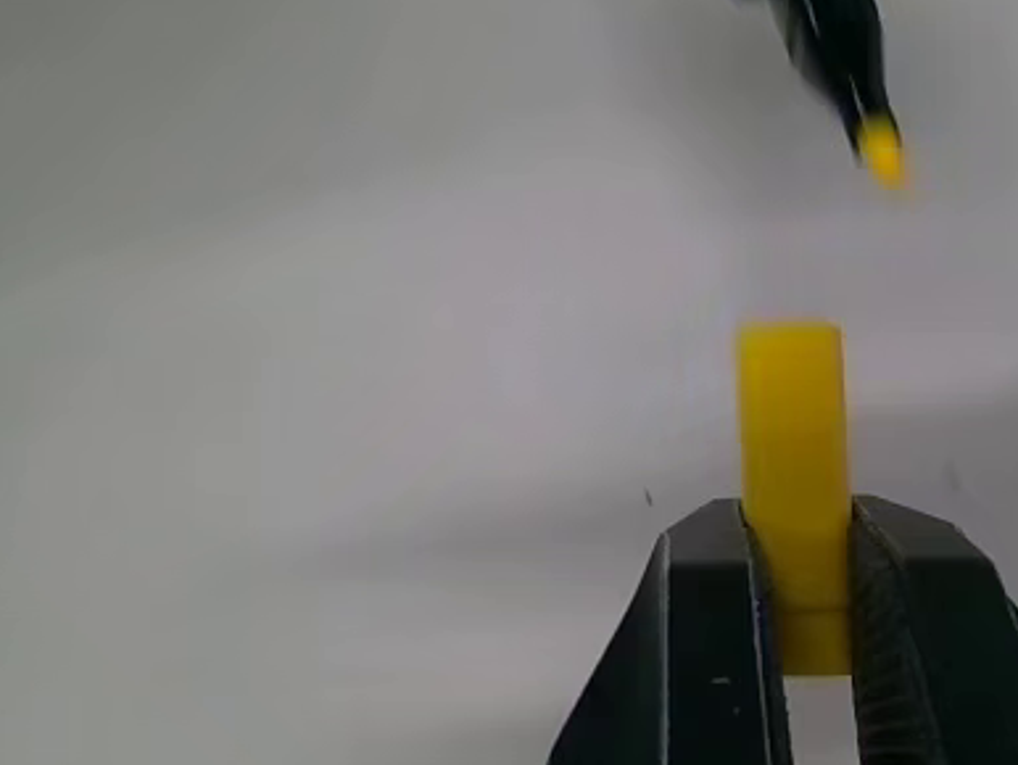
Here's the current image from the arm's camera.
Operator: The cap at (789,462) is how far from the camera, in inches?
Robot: 3.6 inches
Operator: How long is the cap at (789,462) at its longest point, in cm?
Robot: 3.1 centimetres
